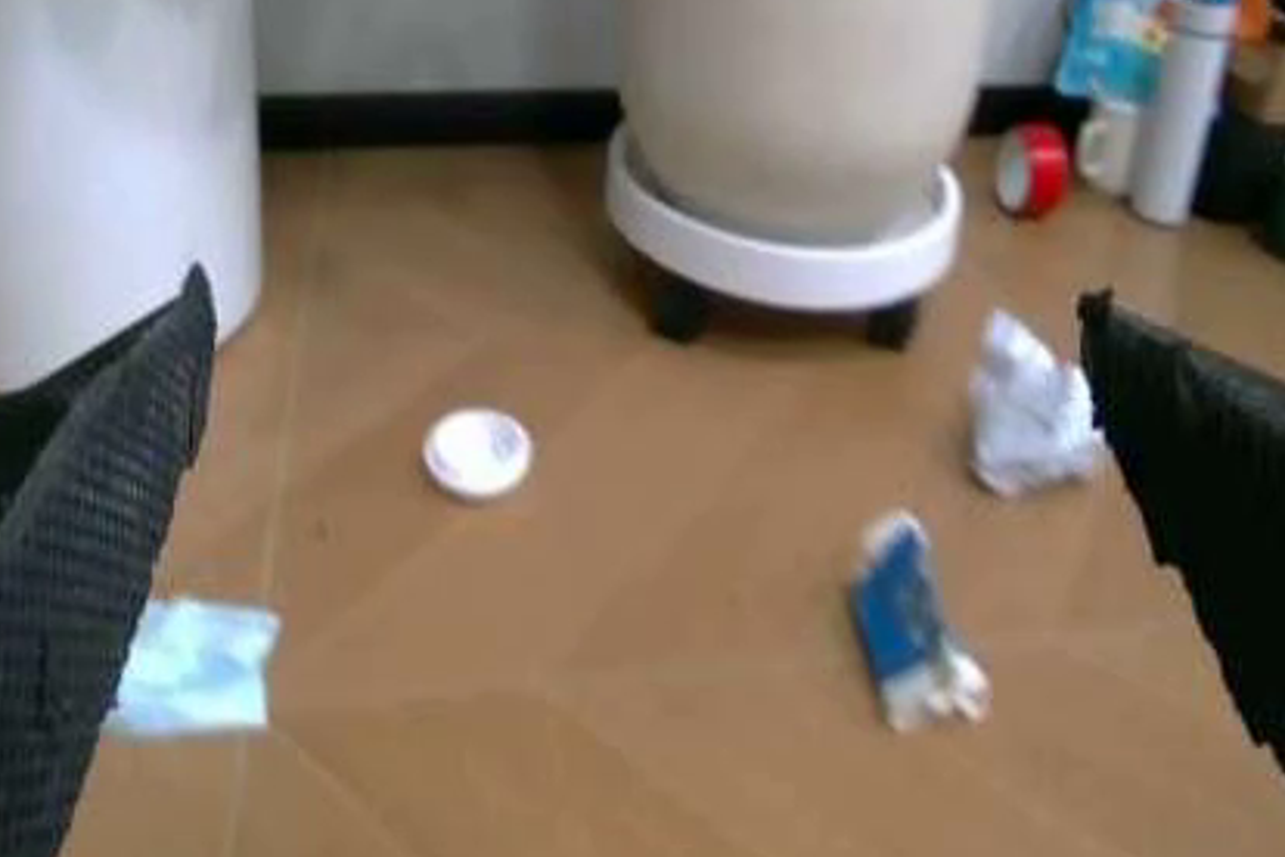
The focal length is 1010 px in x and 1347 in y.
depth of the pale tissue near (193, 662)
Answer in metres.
0.748m
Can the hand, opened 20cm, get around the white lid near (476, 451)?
yes
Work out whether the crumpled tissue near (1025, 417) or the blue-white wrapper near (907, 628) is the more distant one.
the crumpled tissue
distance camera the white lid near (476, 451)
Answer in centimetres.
92.2cm
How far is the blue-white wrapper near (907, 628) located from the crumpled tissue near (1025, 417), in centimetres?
25.7cm
